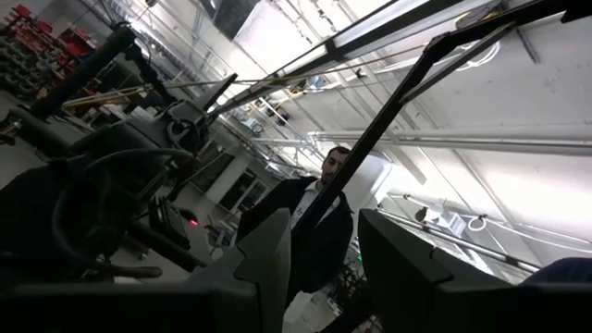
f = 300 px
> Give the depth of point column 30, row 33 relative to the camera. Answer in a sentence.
In camera coordinates, point column 30, row 33 has a depth of 4.71 meters.
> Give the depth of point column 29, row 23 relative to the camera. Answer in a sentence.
In camera coordinates, point column 29, row 23 has a depth of 4.73 meters.
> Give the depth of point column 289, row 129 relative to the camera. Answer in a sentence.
In camera coordinates, point column 289, row 129 has a depth of 5.98 meters.
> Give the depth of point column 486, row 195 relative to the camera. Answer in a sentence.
In camera coordinates, point column 486, row 195 has a depth of 3.85 meters.
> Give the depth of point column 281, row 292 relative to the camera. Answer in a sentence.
In camera coordinates, point column 281, row 292 has a depth of 0.08 meters.
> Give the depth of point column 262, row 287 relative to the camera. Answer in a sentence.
In camera coordinates, point column 262, row 287 has a depth of 0.06 meters.
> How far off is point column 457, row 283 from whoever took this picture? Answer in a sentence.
The scene depth at point column 457, row 283 is 0.06 meters.
